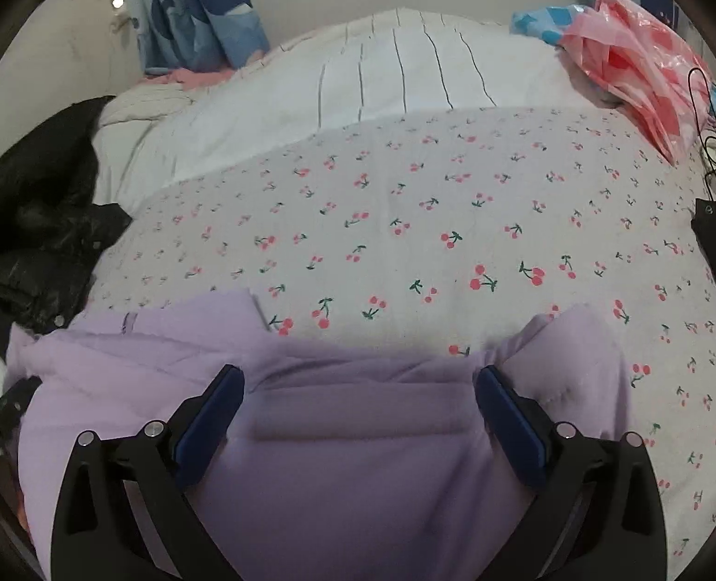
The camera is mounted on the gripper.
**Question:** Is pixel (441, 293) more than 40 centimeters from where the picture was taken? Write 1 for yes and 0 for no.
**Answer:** 0

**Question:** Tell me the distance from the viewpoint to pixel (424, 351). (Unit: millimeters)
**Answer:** 140 millimeters from the camera.

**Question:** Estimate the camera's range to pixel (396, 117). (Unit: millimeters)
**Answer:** 267 millimeters from the camera.

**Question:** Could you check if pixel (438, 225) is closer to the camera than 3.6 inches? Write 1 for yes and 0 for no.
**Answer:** 0

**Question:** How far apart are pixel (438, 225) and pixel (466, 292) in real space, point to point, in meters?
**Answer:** My estimate is 0.05 meters.

